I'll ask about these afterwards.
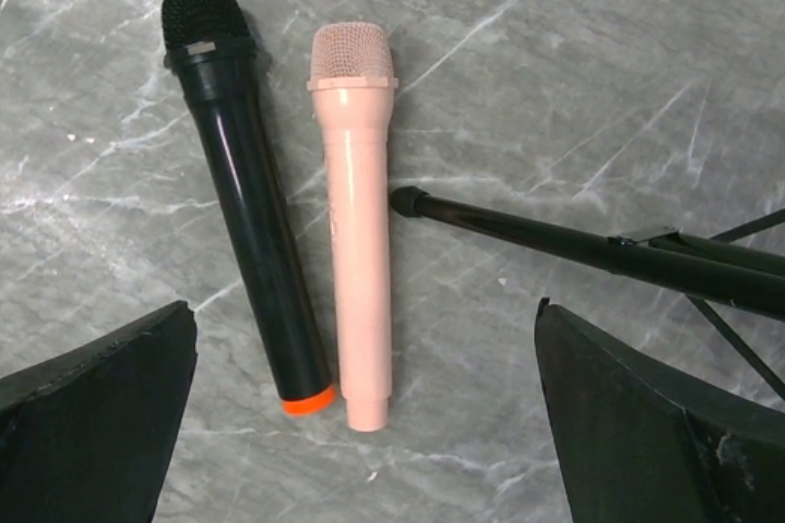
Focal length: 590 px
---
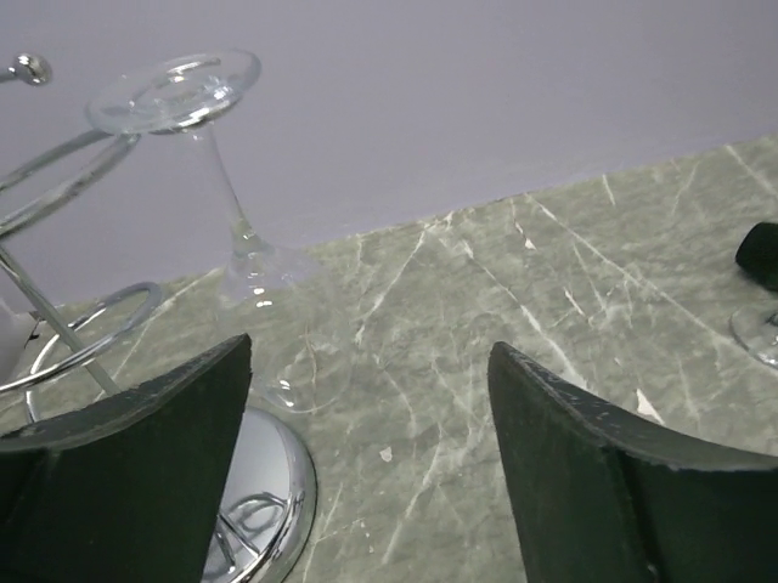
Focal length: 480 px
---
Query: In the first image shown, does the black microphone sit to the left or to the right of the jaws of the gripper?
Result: left
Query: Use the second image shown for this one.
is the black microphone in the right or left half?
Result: right
